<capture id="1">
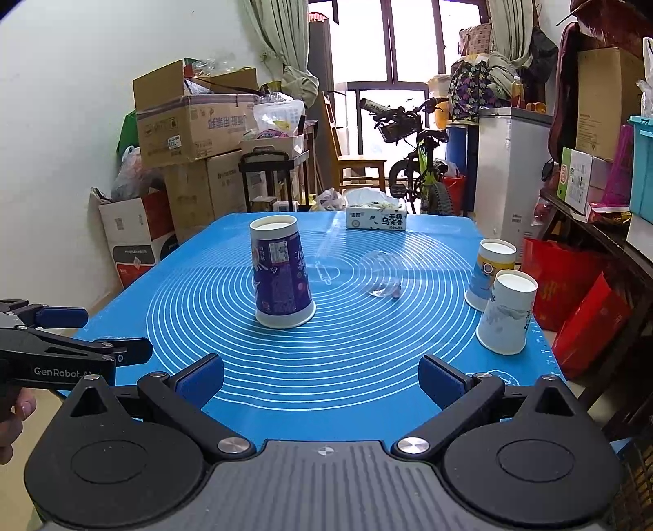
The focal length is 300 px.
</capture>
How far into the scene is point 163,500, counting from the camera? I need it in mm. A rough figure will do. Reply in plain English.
From the viewpoint of this photo, point 163,500 is 37 mm away.
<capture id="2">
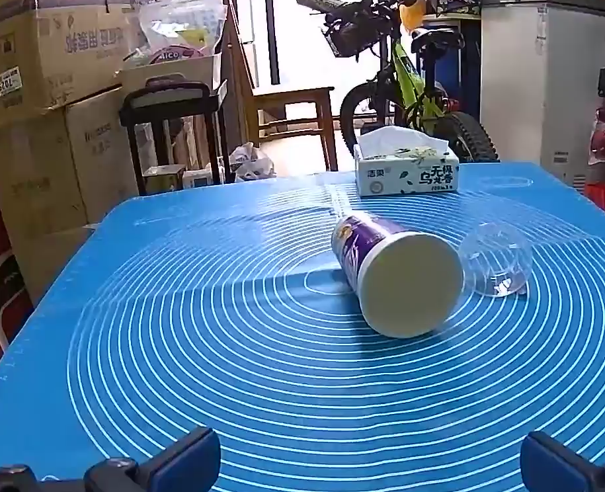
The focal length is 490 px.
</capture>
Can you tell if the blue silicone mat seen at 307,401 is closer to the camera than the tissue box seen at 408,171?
yes
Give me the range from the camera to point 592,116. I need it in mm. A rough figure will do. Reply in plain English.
In this image, the depth of point 592,116 is roughly 1377 mm.
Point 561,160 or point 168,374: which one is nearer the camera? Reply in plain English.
Of point 168,374 and point 561,160, the one nearer the lens is point 168,374.
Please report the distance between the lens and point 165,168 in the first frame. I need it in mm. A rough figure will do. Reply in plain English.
The camera sees point 165,168 in the first frame at a depth of 1005 mm.
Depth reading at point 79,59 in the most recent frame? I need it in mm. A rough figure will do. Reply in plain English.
The distance between the camera and point 79,59 in the most recent frame comes out to 884 mm.
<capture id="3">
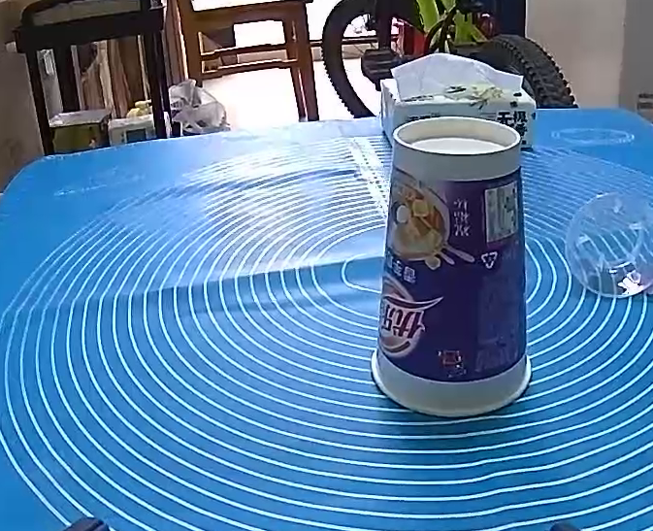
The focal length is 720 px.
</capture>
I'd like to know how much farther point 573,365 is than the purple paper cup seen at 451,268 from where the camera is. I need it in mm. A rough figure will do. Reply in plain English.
The camera's distance to point 573,365 is greater than its distance to the purple paper cup seen at 451,268 by 54 mm.
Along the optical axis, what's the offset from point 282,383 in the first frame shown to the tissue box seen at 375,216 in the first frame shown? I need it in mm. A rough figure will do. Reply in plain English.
Along the optical axis, the tissue box seen at 375,216 in the first frame shown is offset behind point 282,383 in the first frame shown by 348 mm.
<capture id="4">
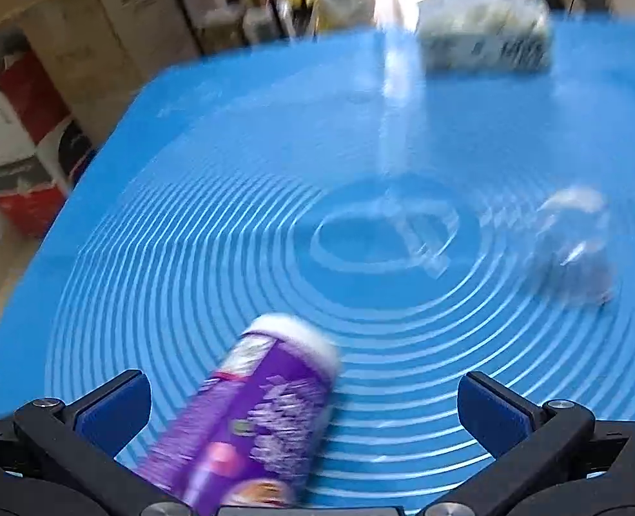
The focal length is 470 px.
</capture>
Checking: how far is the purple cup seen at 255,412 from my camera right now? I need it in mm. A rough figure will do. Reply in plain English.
From where the picture was taken, the purple cup seen at 255,412 is about 196 mm away.
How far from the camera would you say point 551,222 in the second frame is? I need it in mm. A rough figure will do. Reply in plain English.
The distance between the lens and point 551,222 in the second frame is 537 mm.
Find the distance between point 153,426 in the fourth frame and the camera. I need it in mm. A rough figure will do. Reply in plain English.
Point 153,426 in the fourth frame sits 270 mm from the camera.
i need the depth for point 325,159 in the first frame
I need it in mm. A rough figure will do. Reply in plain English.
By my estimate, point 325,159 in the first frame is 2064 mm from the camera.
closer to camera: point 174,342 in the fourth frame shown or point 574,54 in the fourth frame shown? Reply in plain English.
Of point 174,342 in the fourth frame shown and point 574,54 in the fourth frame shown, the shallower in depth is point 174,342 in the fourth frame shown.
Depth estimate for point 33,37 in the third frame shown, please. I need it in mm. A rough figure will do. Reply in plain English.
In camera coordinates, point 33,37 in the third frame shown has a depth of 891 mm.
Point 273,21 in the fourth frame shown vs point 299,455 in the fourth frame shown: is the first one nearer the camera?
no
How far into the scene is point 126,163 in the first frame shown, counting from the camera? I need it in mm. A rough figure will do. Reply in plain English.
Along the camera's viewing axis, point 126,163 in the first frame shown is 1081 mm out.
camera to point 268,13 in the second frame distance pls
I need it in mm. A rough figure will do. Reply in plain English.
In camera coordinates, point 268,13 in the second frame has a depth of 2977 mm.
